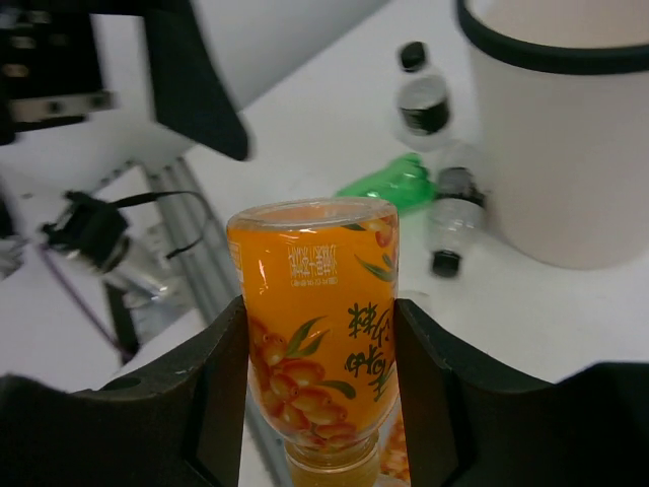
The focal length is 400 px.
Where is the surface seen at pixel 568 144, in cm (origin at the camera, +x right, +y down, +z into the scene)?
(15.6, -6.6, 25.8)

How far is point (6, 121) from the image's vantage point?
0.170 metres

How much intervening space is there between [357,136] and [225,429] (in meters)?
0.544

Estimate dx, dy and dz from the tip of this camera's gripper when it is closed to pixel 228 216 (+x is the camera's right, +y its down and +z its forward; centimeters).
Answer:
(-15.1, -6.8, 45.7)

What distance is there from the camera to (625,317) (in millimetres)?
343

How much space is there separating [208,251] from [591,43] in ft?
1.662

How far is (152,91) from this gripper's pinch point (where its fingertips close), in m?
0.159

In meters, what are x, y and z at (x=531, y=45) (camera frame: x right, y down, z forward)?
(0.113, -0.112, 0.220)

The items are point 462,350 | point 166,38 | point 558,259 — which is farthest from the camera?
point 558,259

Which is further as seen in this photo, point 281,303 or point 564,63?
point 564,63

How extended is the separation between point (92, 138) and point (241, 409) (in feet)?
2.605

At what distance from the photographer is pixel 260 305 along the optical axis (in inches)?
5.13

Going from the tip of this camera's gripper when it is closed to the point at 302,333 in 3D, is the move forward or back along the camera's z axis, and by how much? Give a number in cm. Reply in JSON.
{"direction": "back", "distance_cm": 2.3}

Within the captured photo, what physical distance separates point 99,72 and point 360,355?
193 mm

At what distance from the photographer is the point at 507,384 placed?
70mm

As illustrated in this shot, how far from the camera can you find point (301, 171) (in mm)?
600

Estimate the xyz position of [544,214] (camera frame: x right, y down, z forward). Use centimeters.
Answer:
(18.2, -2.7, 33.5)

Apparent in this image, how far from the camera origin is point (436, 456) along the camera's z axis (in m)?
0.085

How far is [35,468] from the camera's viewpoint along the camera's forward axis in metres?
0.042

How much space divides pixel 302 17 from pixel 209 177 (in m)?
0.372

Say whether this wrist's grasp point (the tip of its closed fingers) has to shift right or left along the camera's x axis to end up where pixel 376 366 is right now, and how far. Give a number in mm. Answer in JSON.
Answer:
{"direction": "right", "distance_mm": 18}

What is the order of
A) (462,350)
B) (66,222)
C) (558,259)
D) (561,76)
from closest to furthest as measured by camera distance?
(462,350) < (561,76) < (558,259) < (66,222)

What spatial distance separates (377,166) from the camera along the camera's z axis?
1.798 feet

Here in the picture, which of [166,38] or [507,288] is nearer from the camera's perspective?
[166,38]

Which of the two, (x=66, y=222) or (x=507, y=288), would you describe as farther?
(x=66, y=222)

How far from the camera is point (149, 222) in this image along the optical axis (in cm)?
65.3

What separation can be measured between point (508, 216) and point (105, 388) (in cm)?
38.5
